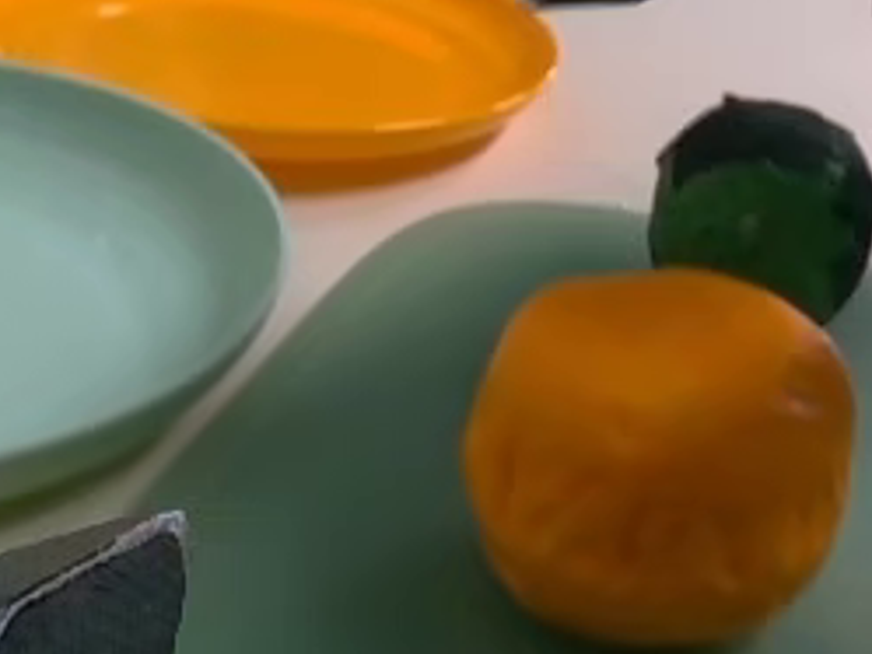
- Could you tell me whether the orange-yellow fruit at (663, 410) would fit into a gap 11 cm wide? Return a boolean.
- True
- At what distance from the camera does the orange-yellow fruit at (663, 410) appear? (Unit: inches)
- Looks like 8.6 in.
